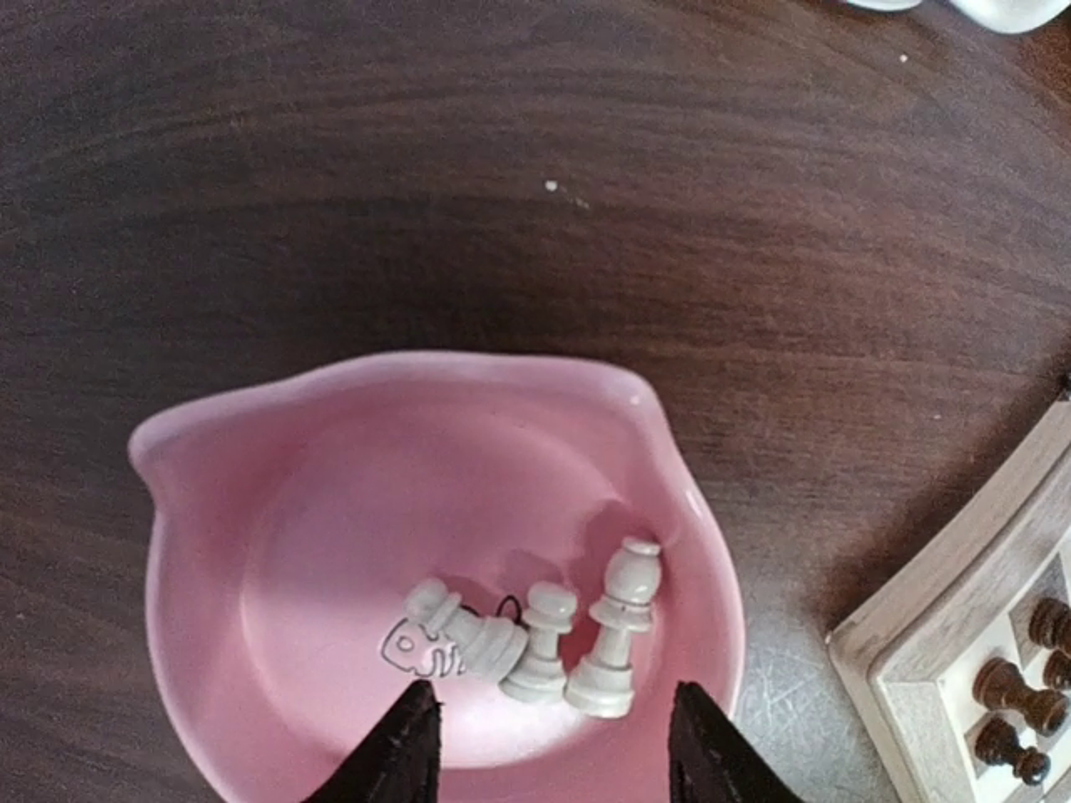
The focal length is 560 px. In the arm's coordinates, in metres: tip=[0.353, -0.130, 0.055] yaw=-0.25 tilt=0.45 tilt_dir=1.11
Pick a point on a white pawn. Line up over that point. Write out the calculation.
White pawn: pixel (599, 681)
Spot straight below the gripper: (545, 656)
Gap right in the picture ≈ 0.012 m
Gap up in the picture ≈ -0.006 m
Picture right, in the arm's axes = (cos(yaw), sin(yaw)) = (cos(-0.25), sin(-0.25)) = (0.969, -0.247)
Picture up, in the arm's axes = (-sin(yaw), cos(yaw)) = (0.247, 0.969)
Move = gap right × picture right + gap up × picture up = 0.012 × (0.969, -0.247) + (-0.006) × (0.247, 0.969) = (0.010, -0.009) m
Goal = tip + move = (0.353, -0.130) + (0.010, -0.009) = (0.363, -0.139) m
Length of the move = √(0.010² + (-0.009)²) = 0.013 m
Lined up before the move (within 0.02 m)? 0.013 < 0.02, so yes
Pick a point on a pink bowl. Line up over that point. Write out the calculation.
Pink bowl: pixel (325, 489)
Spot straight below the gripper: (545, 656)
Gap right in the picture ≈ -0.052 m
Gap up in the picture ≈ 0.036 m
Picture right, in the arm's axes = (cos(yaw), sin(yaw)) = (cos(-0.25), sin(-0.25)) = (0.969, -0.247)
Picture up, in the arm's axes = (-sin(yaw), cos(yaw)) = (0.247, 0.969)
Move = gap right × picture right + gap up × picture up = -0.052 × (0.969, -0.247) + 0.036 × (0.247, 0.969) = (-0.041, 0.048) m
Goal = tip + move = (0.353, -0.130) + (-0.041, 0.048) = (0.312, -0.082) m
Length of the move = √((-0.041)² + 0.048²) = 0.063 m
Lined up before the move (within 0.02 m)? 0.063 ≥ 0.02, so no
